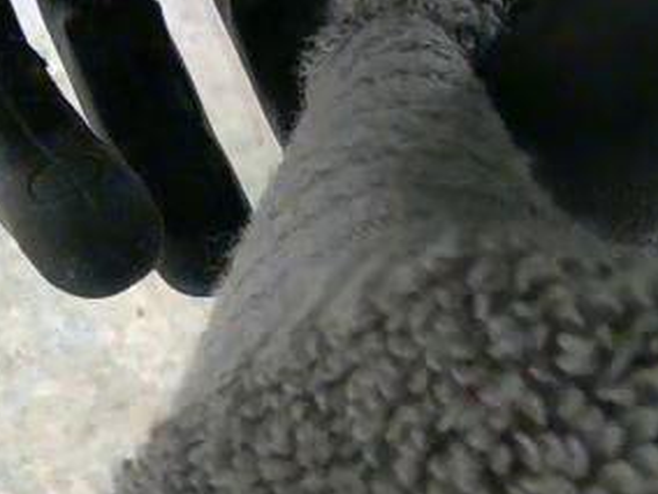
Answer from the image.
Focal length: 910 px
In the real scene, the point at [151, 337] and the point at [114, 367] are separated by 3.3 centimetres, point to point.
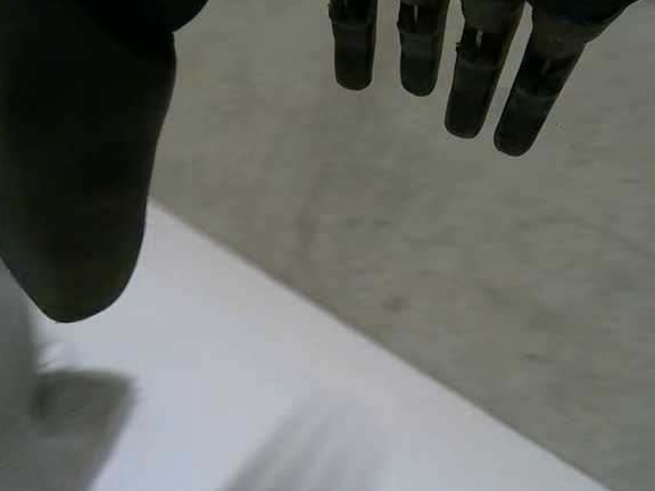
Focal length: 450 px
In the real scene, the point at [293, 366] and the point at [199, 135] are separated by 43.1 centimetres, point to point.
